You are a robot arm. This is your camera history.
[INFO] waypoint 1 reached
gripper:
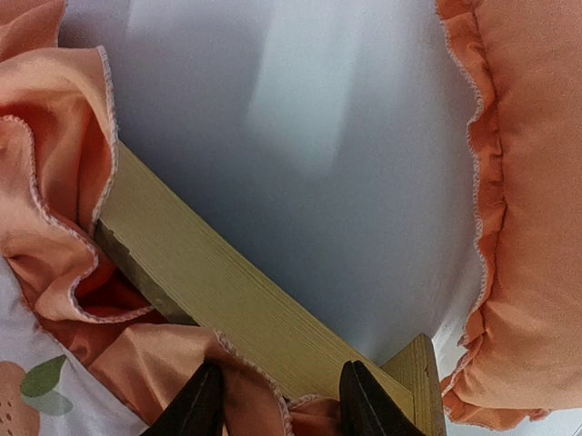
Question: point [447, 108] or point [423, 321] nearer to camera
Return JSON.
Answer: {"value": "point [447, 108]"}

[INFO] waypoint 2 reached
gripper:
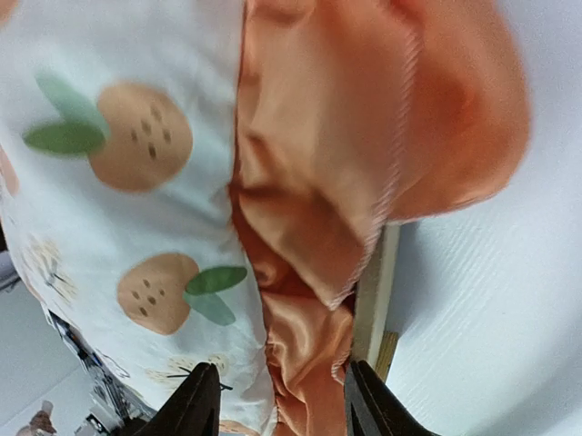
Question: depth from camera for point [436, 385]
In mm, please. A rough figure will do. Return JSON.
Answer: {"value_mm": 249}

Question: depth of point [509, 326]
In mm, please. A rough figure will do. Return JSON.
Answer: {"value_mm": 198}

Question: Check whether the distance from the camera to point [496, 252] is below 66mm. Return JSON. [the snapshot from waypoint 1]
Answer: {"value": false}

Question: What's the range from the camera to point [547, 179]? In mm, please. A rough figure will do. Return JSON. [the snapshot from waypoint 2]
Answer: {"value_mm": 154}

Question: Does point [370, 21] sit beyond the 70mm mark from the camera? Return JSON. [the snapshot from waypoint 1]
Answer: {"value": true}

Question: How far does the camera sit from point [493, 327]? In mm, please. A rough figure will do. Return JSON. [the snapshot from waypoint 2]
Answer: {"value_mm": 205}

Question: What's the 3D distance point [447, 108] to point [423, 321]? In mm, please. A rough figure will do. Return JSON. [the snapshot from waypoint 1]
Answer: {"value_mm": 125}

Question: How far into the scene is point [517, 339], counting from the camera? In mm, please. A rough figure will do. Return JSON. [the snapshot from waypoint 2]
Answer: {"value_mm": 197}

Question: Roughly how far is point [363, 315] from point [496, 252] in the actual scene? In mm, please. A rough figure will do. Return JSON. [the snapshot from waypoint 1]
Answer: {"value_mm": 87}

